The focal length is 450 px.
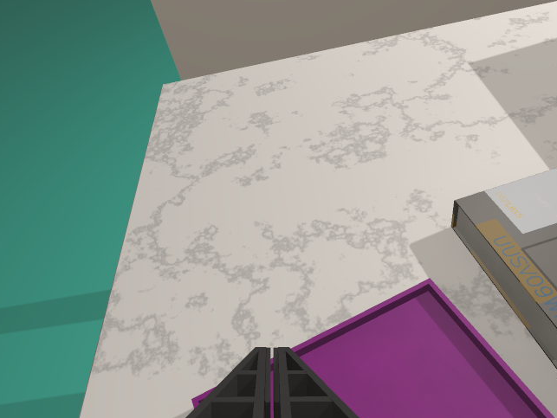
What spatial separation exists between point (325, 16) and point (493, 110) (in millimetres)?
299

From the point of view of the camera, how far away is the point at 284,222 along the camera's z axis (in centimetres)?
31.2

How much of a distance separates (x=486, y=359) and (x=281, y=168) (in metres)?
0.20

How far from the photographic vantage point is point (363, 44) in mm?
472

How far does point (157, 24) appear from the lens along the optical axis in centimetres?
231.4

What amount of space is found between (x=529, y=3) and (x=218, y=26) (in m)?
0.40

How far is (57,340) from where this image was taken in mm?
1027

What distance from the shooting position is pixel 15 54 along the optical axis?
2417 millimetres

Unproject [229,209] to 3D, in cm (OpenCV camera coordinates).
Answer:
(-3.7, 0.1, 33.3)

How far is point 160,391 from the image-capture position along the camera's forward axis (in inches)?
9.51

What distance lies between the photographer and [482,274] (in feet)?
0.83

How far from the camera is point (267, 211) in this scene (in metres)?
0.32

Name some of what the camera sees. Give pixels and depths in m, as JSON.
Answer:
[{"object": "tray", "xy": [424, 377], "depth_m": 0.217}]

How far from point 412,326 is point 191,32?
1.594 ft

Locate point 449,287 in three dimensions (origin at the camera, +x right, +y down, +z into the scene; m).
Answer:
(0.097, 0.045, 0.252)
